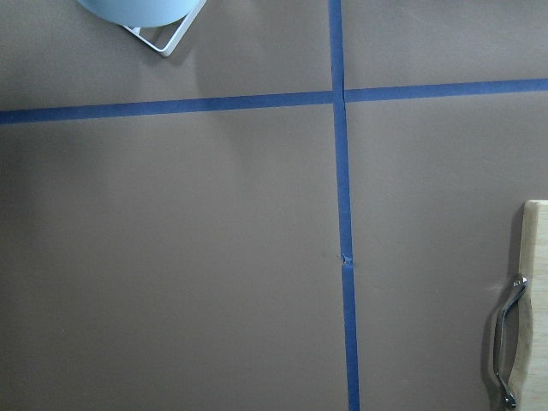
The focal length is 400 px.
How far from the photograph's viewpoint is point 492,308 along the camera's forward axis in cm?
34.0

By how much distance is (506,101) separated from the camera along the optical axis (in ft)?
1.059

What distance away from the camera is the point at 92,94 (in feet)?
1.011

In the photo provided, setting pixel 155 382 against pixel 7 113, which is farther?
pixel 155 382

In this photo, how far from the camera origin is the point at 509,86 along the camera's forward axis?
0.322 meters

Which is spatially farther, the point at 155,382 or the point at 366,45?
the point at 155,382

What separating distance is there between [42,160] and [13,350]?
0.159 meters

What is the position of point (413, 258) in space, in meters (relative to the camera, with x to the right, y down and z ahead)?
(0.117, 0.042, 0.333)

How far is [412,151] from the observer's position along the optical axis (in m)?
0.324

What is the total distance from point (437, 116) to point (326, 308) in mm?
182

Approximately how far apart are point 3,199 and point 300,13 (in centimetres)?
27.5

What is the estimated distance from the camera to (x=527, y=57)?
12.60 inches

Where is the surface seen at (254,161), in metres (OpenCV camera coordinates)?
(-0.016, -0.037, 0.319)

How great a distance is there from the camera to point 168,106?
31.2 centimetres

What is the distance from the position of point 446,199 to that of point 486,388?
172 mm

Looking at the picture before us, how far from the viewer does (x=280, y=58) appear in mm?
312

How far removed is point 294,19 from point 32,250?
27.7cm

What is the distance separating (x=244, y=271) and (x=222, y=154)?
3.80 inches

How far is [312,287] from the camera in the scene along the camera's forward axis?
33.2cm

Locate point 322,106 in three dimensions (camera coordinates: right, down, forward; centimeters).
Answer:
(3.8, -8.1, 31.7)
